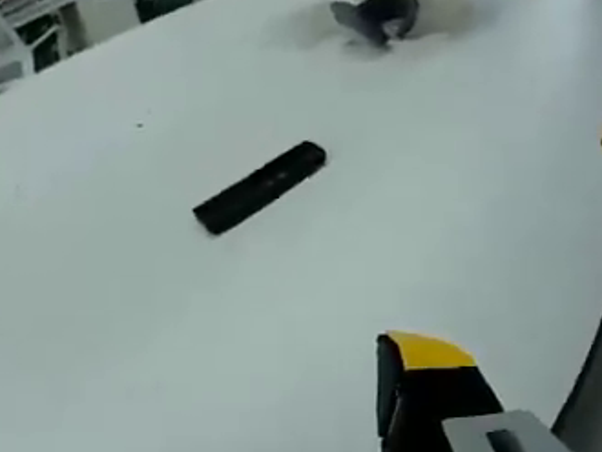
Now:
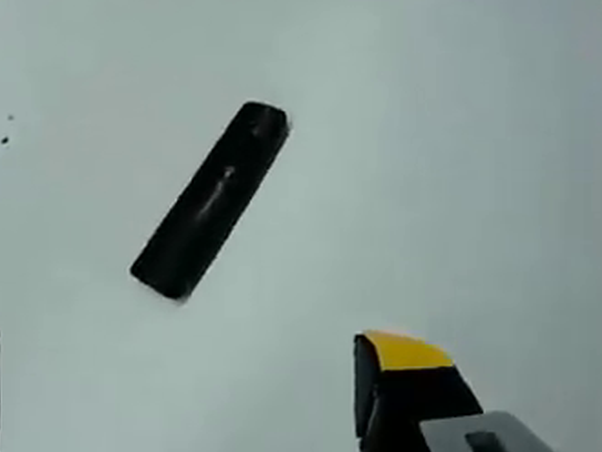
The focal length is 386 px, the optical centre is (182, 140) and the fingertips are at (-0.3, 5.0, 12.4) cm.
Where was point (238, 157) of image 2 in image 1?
[290, 169]
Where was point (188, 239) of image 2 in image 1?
[239, 203]
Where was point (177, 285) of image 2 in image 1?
[220, 225]
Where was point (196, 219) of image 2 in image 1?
[250, 195]
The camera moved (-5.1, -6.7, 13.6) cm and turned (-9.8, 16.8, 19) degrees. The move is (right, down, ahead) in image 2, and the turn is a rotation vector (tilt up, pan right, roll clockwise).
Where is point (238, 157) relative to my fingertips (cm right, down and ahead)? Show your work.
Same point in image 1: (290, 169)
Lens distortion: small
Corrected for the turn = (290, 169) rotated by (9.8, -16.8, -19) degrees = (169, 86)
Shift in y = 86 - 157 = -71 px
Pixels from centre = 86 - 140 = -54 px
Depth = (focal length * move down - pixels from centre * move ahead) / shift = (386 * (-6.7) - (-54) * 13.6) / (-71) = (-2586.2 - (-734.4)) / (-71) = -1851.8 / (-71) = 26.1 cm
Right of the camera = (x - centre x) * depth / focal length = (238 - 182) * 26.1 / 386 = 3.8 cm
Down from the camera = (y - centre y) * depth / focal length = (157 - 140) * 26.1 / 386 = 1.1 cm
Offset = (right, down, depth) - fingertips = (3.8, 1.1, 26.1) - (-0.3, 5.0, 12.4) = (4.1, -3.9, 13.7) cm
Between the fingers? no
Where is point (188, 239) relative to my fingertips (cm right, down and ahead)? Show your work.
Same point in image 1: (239, 203)
Lens distortion: small
Corrected for the turn = (239, 203) rotated by (9.8, -16.8, -19) degrees = (133, 134)
Shift in y = 134 - 239 = -105 px
Pixels from centre = 134 - 140 = -6 px
Depth = (focal length * move down - pixels from centre * move ahead) / shift = (386 * (-6.7) - (-6) * 13.6) / (-105) = (-2586.2 - (-81.6)) / (-105) = -2504.6 / (-105) = 23.9 cm
Right of the camera ~ 0.4 cm
Down from the camera ~ 6.3 cm
Offset = (right, down, depth) - fingertips = (0.4, 6.3, 23.9) - (-0.3, 5.0, 12.4) = (0.7, 1.3, 11.5) cm
Between the fingers? no
